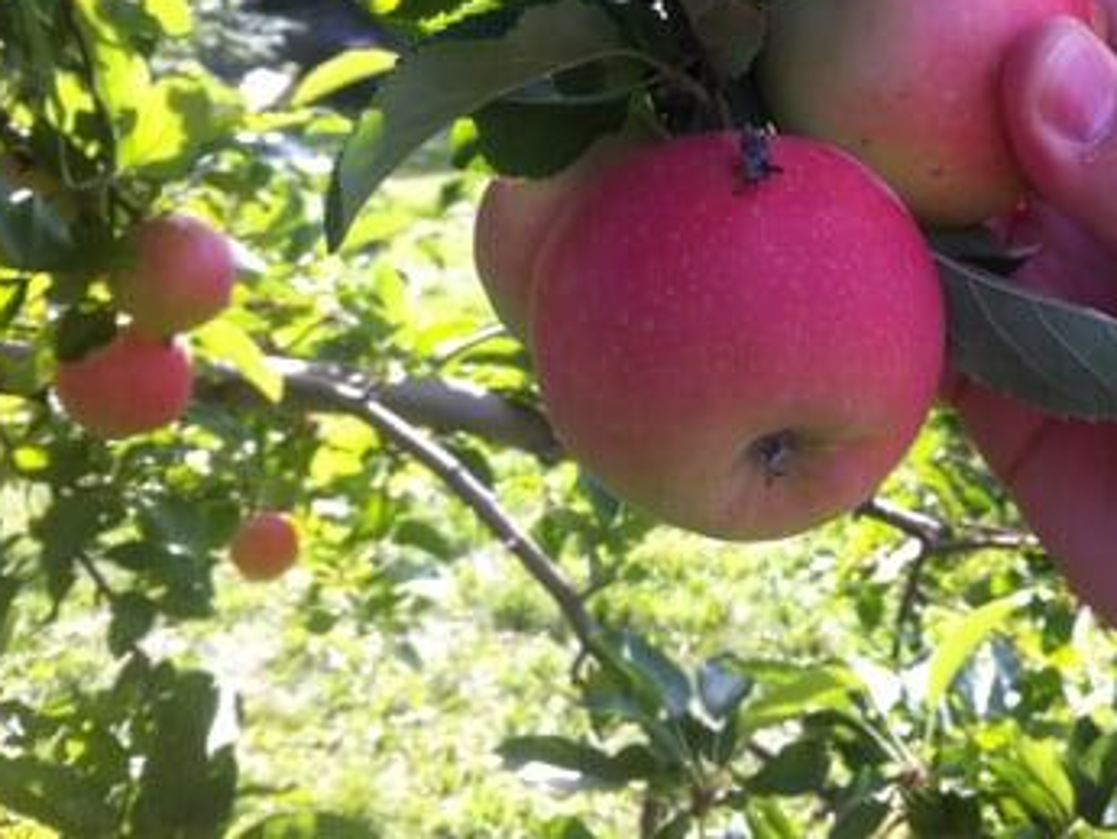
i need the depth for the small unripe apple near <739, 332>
0.442 m
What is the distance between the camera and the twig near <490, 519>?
0.835 m
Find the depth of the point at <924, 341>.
0.457 m
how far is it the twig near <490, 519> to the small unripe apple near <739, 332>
0.411 m
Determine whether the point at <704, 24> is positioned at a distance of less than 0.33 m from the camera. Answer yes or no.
no
